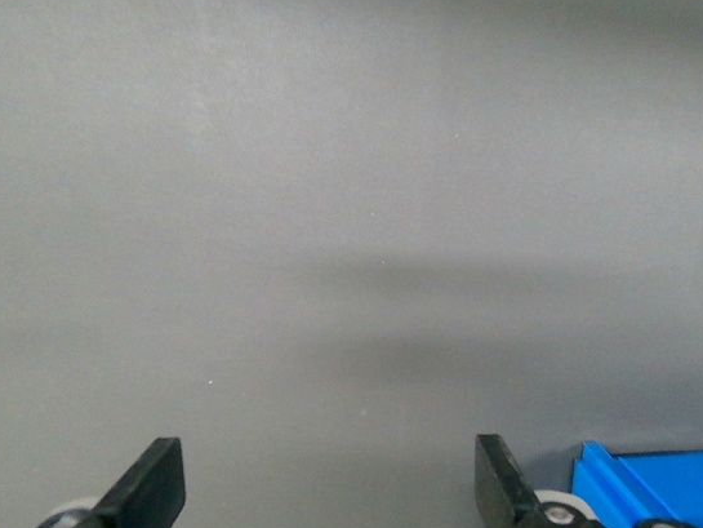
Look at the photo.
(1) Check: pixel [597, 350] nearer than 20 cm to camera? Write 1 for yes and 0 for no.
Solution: 0
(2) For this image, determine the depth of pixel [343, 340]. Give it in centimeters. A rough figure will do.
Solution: I'd say 50 cm.
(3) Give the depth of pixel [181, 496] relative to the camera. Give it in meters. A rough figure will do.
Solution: About 0.15 m from the camera.
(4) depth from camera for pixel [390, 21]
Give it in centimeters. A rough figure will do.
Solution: 44 cm from the camera.
